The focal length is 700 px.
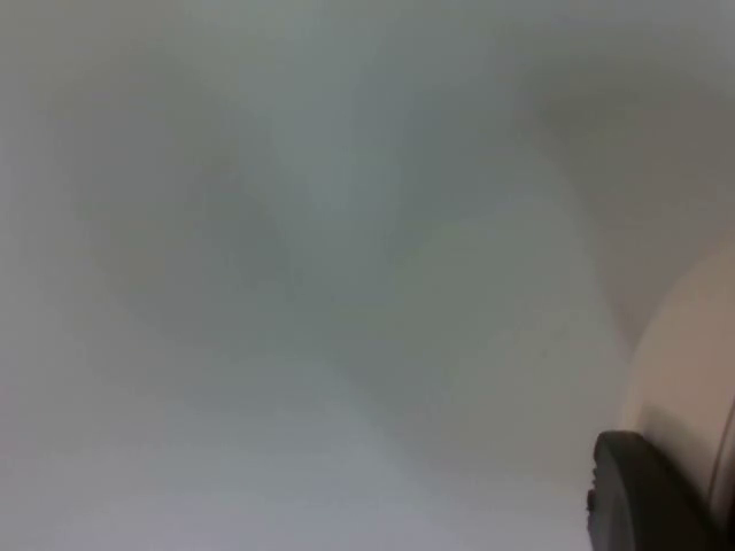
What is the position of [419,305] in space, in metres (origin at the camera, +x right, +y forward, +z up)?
(0.014, 0.207, -0.005)

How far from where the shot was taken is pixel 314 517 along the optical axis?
8.45 inches

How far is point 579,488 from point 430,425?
0.167ft

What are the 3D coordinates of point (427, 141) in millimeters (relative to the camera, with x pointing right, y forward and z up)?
(16, 206, 43)

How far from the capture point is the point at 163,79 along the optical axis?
0.663 feet

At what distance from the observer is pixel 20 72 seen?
200 mm

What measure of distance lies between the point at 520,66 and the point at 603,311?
3.02 inches

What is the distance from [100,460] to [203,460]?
0.030m

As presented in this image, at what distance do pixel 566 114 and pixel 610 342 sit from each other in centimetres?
6.9

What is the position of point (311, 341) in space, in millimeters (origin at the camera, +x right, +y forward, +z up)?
(-18, 206, -16)

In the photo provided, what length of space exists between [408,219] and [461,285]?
0.025m

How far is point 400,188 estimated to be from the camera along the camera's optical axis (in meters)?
0.205

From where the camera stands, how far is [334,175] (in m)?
0.206

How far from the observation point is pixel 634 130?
0.209 m

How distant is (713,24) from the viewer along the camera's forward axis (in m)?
0.207

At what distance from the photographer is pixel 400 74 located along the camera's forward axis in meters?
0.205

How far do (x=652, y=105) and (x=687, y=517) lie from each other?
151 mm

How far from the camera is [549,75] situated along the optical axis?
20.6 cm
